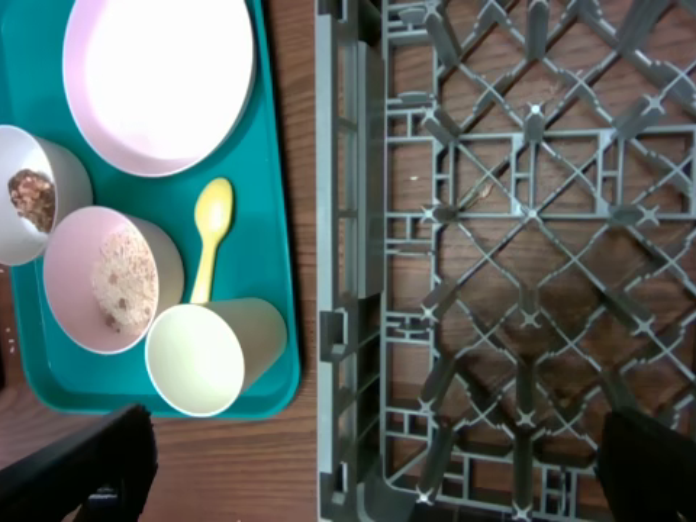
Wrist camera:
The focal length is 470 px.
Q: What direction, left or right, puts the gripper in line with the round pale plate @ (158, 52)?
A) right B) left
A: B
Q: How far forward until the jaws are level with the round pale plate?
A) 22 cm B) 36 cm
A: B
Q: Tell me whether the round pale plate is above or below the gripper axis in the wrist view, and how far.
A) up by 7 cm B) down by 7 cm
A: A
